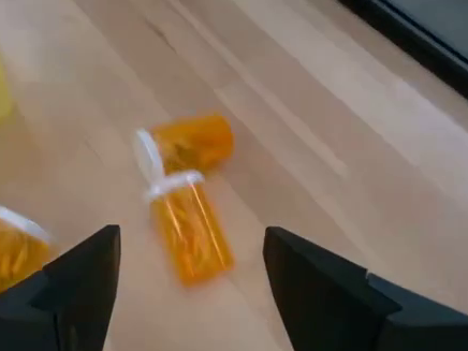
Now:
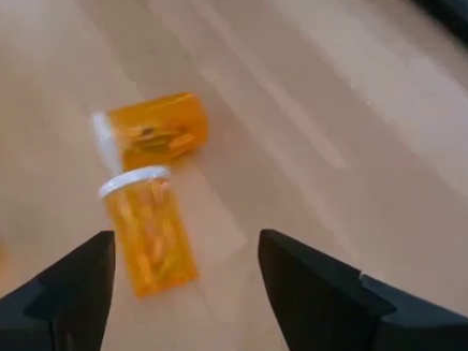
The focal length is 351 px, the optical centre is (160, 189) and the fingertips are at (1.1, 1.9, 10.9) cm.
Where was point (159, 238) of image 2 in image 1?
[197, 234]
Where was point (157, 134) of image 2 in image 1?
[191, 148]
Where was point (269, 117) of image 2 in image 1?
[281, 134]
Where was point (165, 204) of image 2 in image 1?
[204, 205]
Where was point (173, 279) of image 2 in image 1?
[211, 270]
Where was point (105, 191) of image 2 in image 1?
[150, 196]
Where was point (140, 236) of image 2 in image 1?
[182, 233]
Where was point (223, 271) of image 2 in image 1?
[251, 264]
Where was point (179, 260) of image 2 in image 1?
[215, 253]
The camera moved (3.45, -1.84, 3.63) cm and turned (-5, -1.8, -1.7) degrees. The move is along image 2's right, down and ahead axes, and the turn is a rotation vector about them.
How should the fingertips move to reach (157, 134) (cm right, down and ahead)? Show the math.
Match in image 1: (191, 148)
Lens distortion: small
Corrected for the turn = (191, 148) rotated by (5, 1.8, 1.7) degrees = (204, 117)
Parallax in x = 204 - 157 = 47 px
Pixels from centre = 204 - 160 = 44 px
Depth = (focal length × move right - pixels from centre × move ahead) / parallax = (351 × 3.45 - 44 × 3.63) / 47 = (1210.95 - 159.72) / 47 = 1051.23 / 47 = 22.4 cm
Right of the camera = (x - centre x) × depth / focal length = (157 - 160) × 22.4 / 351 = -0.2 cm
Down from the camera = (y - centre y) × depth / focal length = (134 - 189) × 22.4 / 351 = -3.5 cm
Offset = (right, down, depth) - fingertips = (-0.2, -3.5, 22.4) - (1.1, 1.9, 10.9) = (-1.3, -5.4, 11.5) cm
If I closed now, would that point be between the fingertips? no
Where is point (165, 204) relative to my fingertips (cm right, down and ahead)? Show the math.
Match in image 1: (204, 205)
Lens distortion: small
Corrected for the turn = (204, 205) rotated by (5, 1.8, 1.7) degrees = (215, 176)
Parallax in x = 215 - 165 = 50 px
Pixels from centre = 215 - 160 = 55 px
Depth = (focal length × move right - pixels from centre × move ahead) / parallax = (351 × 3.45 - 55 × 3.63) / 50 = (1210.95 - 199.65) / 50 = 1011.3 / 50 = 20.2 cm
Right of the camera = (x - centre x) × depth / focal length = (165 - 160) × 20.2 / 351 = 0.3 cm
Down from the camera = (y - centre y) × depth / focal length = (204 - 189) × 20.2 / 351 = 0.9 cm
Offset = (right, down, depth) - fingertips = (0.3, 0.9, 20.2) - (1.1, 1.9, 10.9) = (-0.8, -1.0, 9.3) cm
If I closed now, would that point be between the fingertips? no
